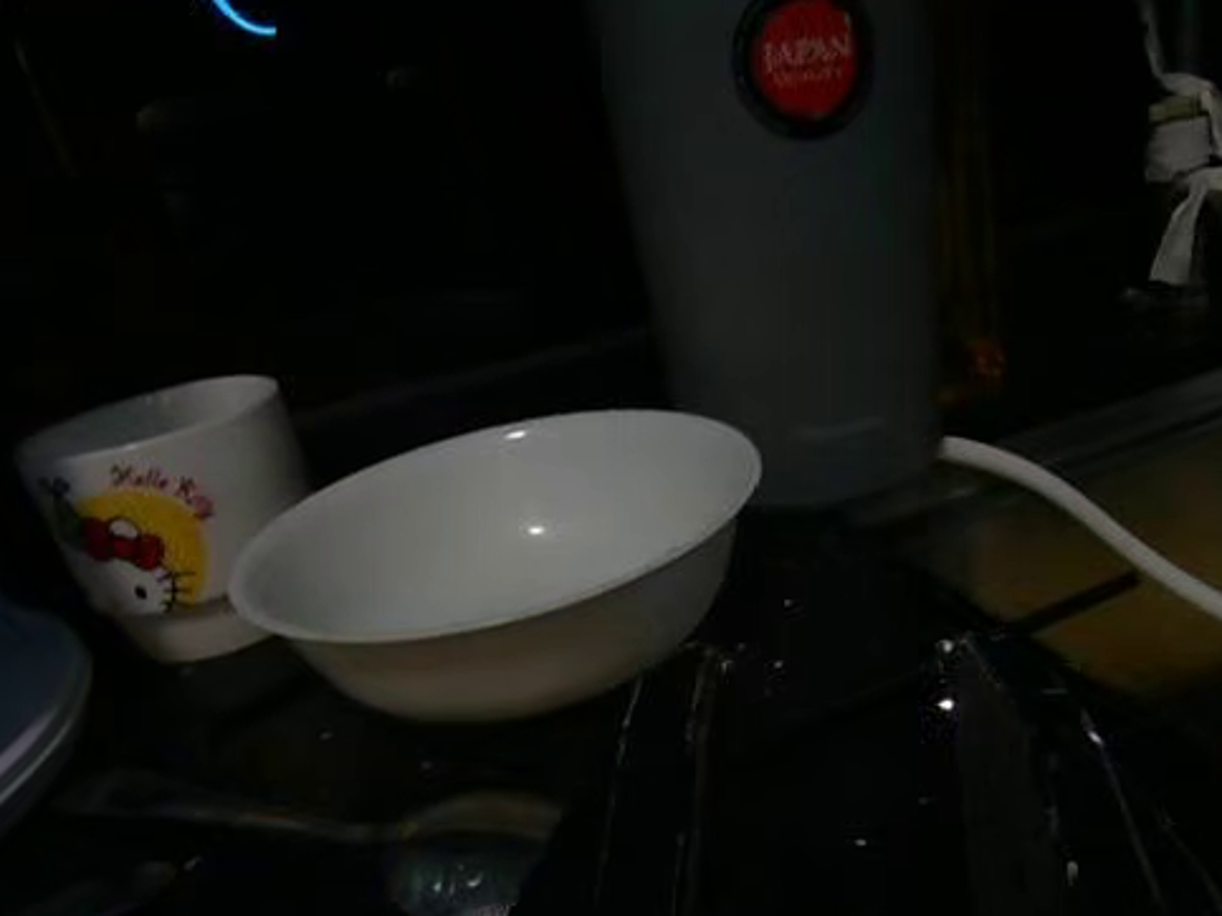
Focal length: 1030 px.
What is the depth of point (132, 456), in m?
0.312
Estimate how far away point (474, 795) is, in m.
0.247
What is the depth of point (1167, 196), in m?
0.523
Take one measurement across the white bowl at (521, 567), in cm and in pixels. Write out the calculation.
Actual size: about 12.3 cm
Endpoints: (285, 639), (748, 500)
Apparent size = sqrt((748 - 285)^2 + (639 - 500)^2) = 483 px
